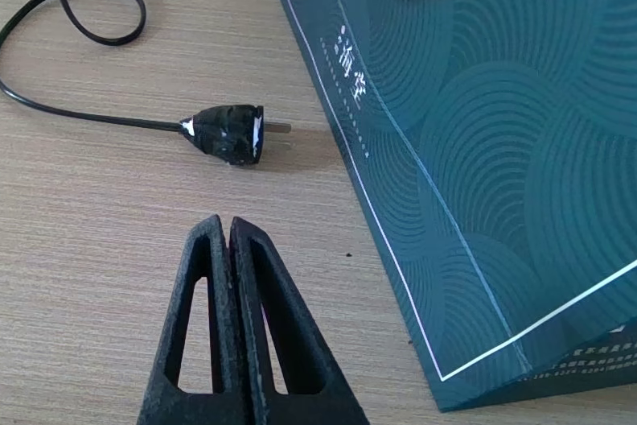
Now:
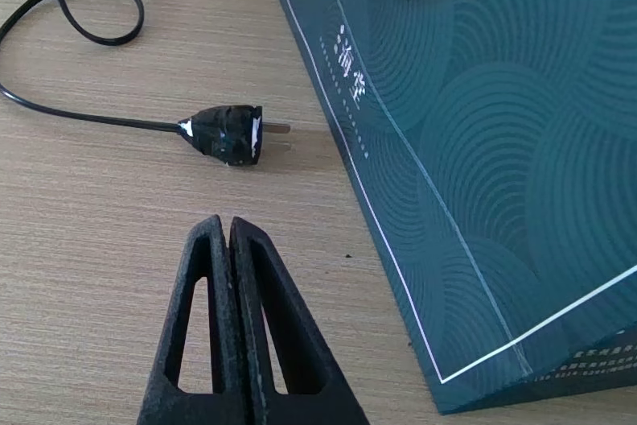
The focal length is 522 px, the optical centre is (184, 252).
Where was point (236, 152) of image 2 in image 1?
[237, 151]
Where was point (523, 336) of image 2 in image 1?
[523, 333]
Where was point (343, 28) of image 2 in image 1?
[344, 28]
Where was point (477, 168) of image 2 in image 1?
[476, 166]
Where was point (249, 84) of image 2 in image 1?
[250, 83]
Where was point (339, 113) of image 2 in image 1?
[340, 112]
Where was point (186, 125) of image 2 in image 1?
[187, 124]
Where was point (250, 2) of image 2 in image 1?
[251, 3]
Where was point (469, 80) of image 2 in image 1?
[468, 79]
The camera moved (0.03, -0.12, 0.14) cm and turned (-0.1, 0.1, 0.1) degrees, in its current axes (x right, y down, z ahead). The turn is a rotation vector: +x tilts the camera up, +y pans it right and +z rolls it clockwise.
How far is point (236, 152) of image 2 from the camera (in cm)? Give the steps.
Match in image 1: (237, 151)
Lens distortion: small
Corrected for the turn = (237, 151) rotated by (0.1, -0.1, -0.1) degrees = (236, 150)
Shift in y = 150 - 152 = -2 px, too small to triangulate
Estimated depth ≈ 26.0 cm
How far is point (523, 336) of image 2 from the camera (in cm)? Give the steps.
Match in image 1: (523, 333)
Lens distortion: small
Corrected for the turn = (523, 333) rotated by (0.1, -0.1, -0.1) degrees = (522, 331)
Shift in y = 331 - 336 = -5 px, too small to triangulate
Estimated depth ≈ 16.3 cm
